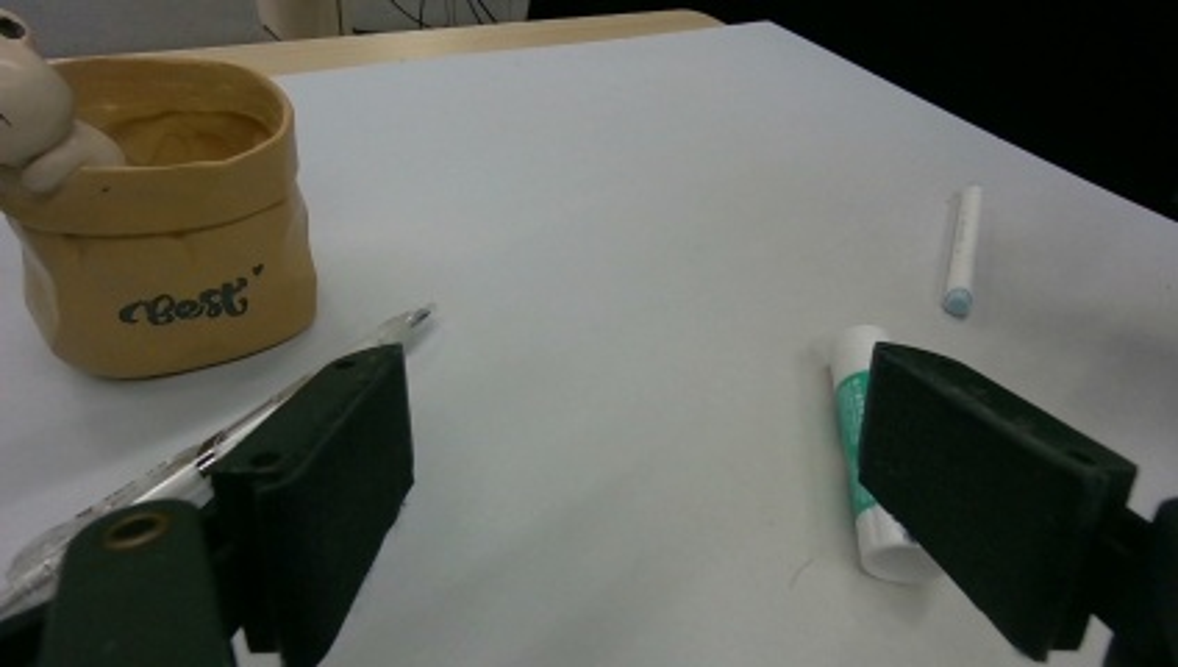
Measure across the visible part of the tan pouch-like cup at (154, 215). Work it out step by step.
Real span ≈ 9.9 cm
Opposite edges: (132, 58), (177, 372)
Span in the image = √((177 − 132)² + (372 − 58)²) = 317 px
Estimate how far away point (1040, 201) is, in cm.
42.3
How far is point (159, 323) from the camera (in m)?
0.179
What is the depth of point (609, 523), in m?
0.189
